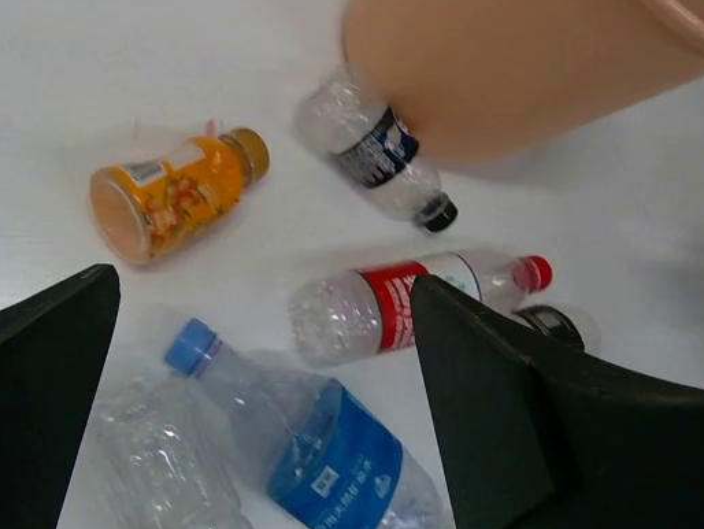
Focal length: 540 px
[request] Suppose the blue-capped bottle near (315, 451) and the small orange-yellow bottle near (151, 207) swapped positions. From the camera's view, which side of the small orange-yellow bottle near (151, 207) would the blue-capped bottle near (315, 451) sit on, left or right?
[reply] left
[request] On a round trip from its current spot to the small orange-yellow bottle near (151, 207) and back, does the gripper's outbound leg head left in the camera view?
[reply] yes
